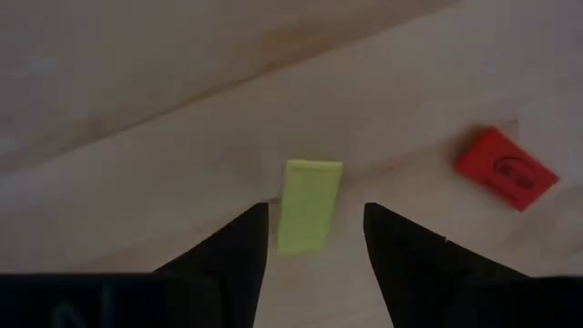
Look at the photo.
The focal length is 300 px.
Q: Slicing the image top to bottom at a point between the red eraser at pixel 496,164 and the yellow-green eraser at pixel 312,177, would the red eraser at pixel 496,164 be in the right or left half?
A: Right.
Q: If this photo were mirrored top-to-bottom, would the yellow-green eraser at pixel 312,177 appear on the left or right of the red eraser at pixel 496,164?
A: Left.
